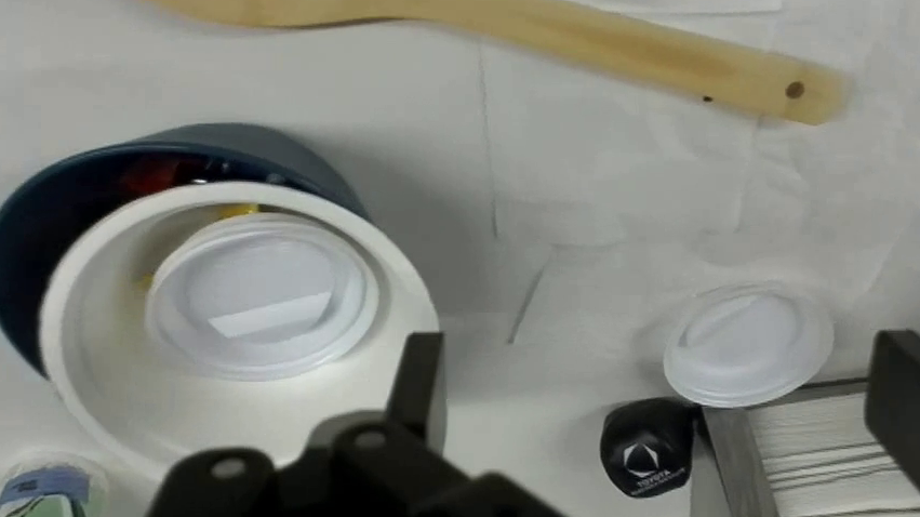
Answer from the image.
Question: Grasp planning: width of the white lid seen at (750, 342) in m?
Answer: 0.097 meters

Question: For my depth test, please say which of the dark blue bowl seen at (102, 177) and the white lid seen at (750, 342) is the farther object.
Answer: the white lid

